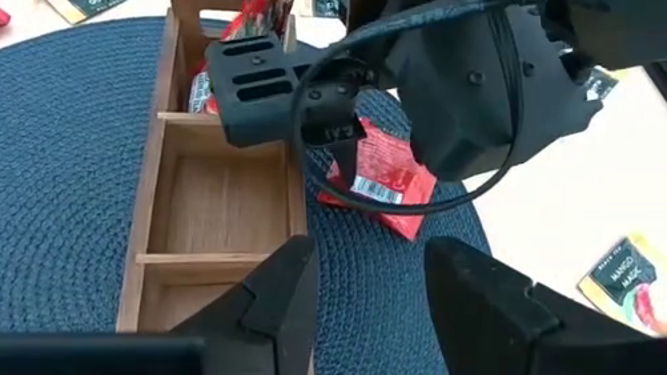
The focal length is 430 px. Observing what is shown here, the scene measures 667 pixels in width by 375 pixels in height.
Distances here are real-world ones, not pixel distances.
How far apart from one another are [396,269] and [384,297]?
0.018 m

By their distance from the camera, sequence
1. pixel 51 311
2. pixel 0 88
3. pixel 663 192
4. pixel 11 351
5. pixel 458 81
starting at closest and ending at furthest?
pixel 11 351 → pixel 458 81 → pixel 51 311 → pixel 0 88 → pixel 663 192

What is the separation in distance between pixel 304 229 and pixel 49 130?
6.92 inches

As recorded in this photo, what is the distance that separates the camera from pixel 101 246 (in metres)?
0.231

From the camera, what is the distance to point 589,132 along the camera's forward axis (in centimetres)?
32.7

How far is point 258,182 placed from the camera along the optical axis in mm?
251

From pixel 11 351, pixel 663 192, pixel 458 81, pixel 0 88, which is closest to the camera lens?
pixel 11 351

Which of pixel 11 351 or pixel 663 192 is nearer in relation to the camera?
pixel 11 351

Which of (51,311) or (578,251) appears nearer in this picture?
(51,311)

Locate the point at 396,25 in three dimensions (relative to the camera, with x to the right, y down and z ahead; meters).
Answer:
(0.019, -0.050, 0.129)

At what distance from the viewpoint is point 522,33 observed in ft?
0.481

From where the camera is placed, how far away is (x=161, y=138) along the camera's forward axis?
0.211 m

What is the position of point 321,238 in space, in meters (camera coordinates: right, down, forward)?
(-0.007, 0.030, 0.253)

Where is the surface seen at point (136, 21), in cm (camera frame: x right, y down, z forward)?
(-14.4, -12.1, 30.7)

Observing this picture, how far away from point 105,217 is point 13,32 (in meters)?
0.162

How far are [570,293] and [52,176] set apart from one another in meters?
0.315

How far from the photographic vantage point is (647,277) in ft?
0.896

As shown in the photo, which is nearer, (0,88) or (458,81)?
(458,81)

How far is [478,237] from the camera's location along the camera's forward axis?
26.9cm

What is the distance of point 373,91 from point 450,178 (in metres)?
0.166

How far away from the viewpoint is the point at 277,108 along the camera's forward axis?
0.171 m

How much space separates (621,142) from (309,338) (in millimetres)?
335

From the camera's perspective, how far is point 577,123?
0.145 m
